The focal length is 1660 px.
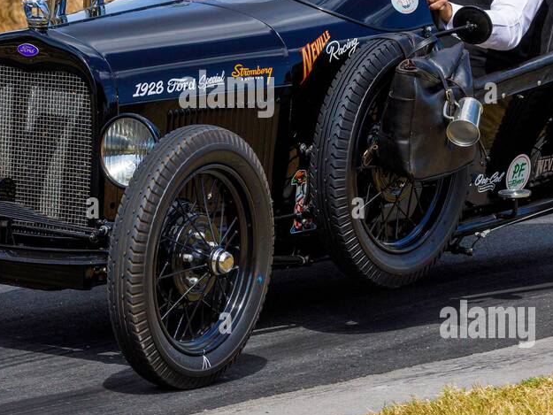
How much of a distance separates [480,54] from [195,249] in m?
2.05

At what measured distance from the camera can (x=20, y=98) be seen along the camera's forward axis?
6.30 metres

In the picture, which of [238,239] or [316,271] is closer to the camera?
[238,239]

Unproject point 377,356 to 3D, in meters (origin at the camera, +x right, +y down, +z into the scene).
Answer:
(0.40, 0.59, 6.61)

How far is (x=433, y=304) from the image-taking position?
7.52 m

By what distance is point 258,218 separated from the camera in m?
6.11

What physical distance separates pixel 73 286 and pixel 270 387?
0.82 m

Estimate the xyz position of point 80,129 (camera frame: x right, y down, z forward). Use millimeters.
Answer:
(-733, -290, 6173)

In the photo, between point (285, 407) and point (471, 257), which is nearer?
point (285, 407)

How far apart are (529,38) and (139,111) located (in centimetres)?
218

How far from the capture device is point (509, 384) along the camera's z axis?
6.08 m

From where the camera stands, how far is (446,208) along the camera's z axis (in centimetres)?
695

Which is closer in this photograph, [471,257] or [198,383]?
[198,383]

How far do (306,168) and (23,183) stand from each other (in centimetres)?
120

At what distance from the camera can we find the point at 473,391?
19.4ft

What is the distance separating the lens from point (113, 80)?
20.1 feet

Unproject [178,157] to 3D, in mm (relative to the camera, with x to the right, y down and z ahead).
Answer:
(-335, -172, 5662)

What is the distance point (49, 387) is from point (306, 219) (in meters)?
1.34

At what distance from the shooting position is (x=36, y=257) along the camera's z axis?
596cm

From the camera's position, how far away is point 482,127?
7194 mm

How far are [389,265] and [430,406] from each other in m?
1.01
